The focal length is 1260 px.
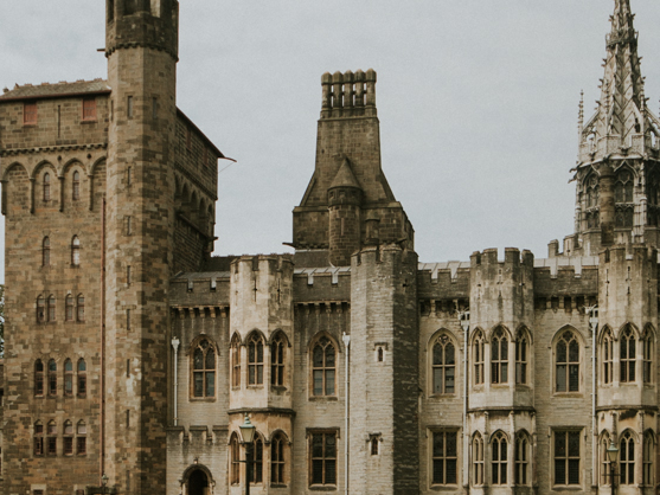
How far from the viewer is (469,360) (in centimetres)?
4997

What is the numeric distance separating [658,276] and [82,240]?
24.5 m

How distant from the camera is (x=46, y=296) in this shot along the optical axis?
55818 millimetres

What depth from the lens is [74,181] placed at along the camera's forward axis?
56280 mm

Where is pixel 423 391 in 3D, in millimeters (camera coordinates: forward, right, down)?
(50894, 3702, 5756)

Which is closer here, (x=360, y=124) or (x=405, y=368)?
(x=405, y=368)

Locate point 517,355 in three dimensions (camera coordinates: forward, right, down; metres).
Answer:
(49.10, 7.15, 4.16)

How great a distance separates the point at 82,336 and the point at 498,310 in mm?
18377

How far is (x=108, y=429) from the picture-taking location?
53919 mm

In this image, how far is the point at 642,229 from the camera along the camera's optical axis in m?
78.2

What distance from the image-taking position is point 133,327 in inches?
2098

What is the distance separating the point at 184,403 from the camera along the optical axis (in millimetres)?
53443

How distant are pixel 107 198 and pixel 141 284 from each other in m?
4.54

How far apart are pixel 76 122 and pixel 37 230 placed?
205 inches

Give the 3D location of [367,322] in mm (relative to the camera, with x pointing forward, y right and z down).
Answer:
(50832, 1483, 3016)

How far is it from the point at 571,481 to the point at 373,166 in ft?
77.0

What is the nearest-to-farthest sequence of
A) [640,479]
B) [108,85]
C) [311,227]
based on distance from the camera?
1. [640,479]
2. [108,85]
3. [311,227]

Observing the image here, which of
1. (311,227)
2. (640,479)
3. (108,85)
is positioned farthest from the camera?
(311,227)

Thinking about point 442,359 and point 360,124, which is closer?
point 442,359

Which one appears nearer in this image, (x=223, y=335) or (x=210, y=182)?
(x=223, y=335)

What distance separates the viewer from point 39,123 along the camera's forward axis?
56909mm

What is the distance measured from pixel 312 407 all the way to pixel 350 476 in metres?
3.18

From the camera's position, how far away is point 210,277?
54.4 metres
